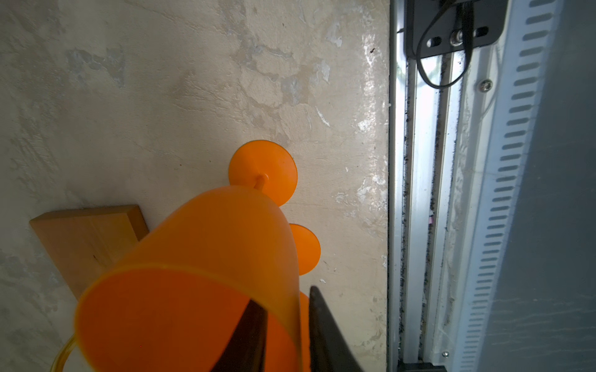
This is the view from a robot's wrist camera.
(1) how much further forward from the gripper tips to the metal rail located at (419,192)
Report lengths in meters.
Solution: The metal rail located at (419,192) is 0.136 meters ahead.
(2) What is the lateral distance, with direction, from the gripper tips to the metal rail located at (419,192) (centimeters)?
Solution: About 15.0 centimeters right, I think.
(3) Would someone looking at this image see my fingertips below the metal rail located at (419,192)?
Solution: Yes.
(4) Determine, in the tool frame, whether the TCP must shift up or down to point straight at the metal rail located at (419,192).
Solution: For pointing at the metal rail located at (419,192), the required vertical shift in the end effector's frame is down.
